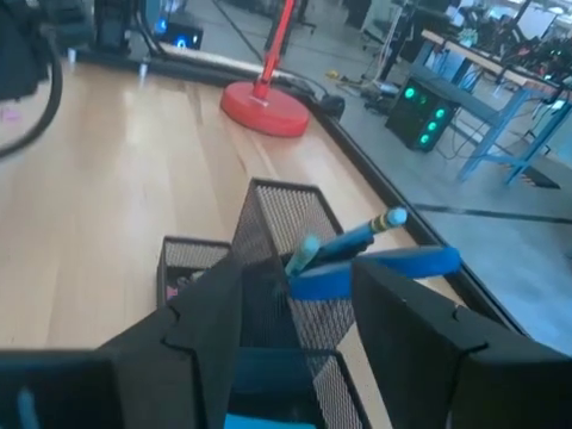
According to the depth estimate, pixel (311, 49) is 4.8 meters from the camera.
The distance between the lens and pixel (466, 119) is 3.7 meters.
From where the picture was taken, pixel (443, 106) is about 3.3 meters away.
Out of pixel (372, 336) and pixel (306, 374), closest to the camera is pixel (372, 336).
